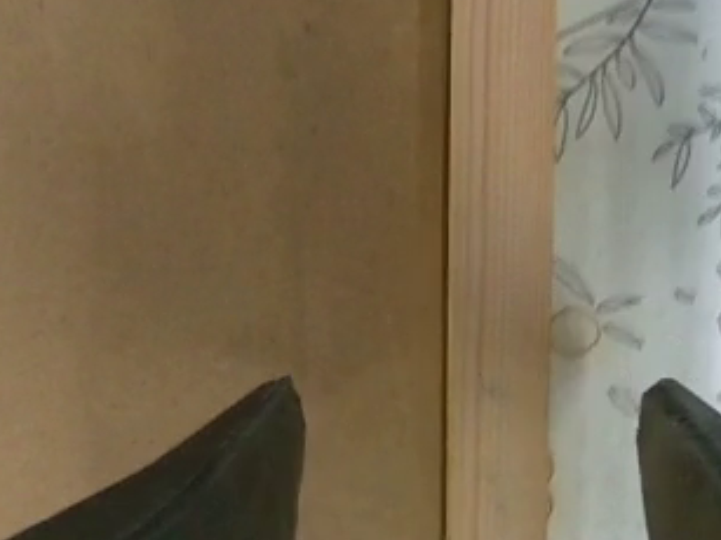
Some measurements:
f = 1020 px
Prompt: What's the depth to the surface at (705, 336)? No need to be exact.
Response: approximately 164 millimeters

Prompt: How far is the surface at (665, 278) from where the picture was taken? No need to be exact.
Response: approximately 163 millimeters

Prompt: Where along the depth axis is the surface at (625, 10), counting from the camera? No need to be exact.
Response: approximately 159 millimeters

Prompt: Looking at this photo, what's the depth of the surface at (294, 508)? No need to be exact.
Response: approximately 144 millimeters

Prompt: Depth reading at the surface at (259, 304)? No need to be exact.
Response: approximately 163 millimeters

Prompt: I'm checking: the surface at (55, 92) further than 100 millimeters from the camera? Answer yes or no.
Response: yes

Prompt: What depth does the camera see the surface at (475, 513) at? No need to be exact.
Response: approximately 163 millimeters

